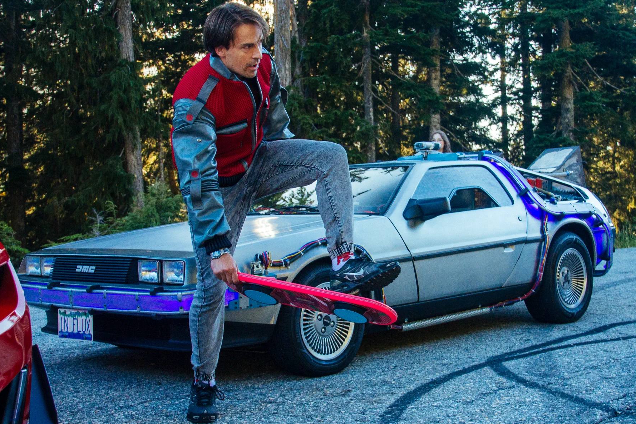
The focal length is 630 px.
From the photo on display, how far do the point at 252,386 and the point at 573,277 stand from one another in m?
3.30

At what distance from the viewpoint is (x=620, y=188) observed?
26.9 meters

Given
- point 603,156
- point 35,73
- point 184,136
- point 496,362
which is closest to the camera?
point 184,136

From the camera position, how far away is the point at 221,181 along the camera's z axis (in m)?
3.23

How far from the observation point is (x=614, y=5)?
23962mm

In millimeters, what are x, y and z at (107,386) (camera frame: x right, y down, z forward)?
(-1276, 1058, 3826)

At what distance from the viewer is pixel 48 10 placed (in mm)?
16607

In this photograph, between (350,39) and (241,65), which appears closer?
(241,65)

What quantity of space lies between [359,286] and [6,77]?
19473 millimetres

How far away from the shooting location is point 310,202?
4.91 metres

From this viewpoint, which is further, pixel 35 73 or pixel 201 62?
pixel 35 73

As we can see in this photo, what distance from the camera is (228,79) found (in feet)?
9.68

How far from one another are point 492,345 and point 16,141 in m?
19.0

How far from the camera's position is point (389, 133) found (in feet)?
69.1

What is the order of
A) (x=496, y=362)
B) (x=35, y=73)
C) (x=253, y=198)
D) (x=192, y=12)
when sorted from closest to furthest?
(x=253, y=198) → (x=496, y=362) → (x=35, y=73) → (x=192, y=12)

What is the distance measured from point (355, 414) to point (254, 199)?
1247 millimetres

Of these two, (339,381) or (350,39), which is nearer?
(339,381)

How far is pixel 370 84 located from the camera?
68.5 feet

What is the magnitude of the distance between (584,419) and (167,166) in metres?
20.2

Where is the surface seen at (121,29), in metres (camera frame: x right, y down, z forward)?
(-5.35, -4.95, 17.04)

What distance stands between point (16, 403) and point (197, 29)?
2236 centimetres

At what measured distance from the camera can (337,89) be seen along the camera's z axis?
20686mm

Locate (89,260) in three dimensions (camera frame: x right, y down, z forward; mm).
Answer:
(-1434, 302, 3959)
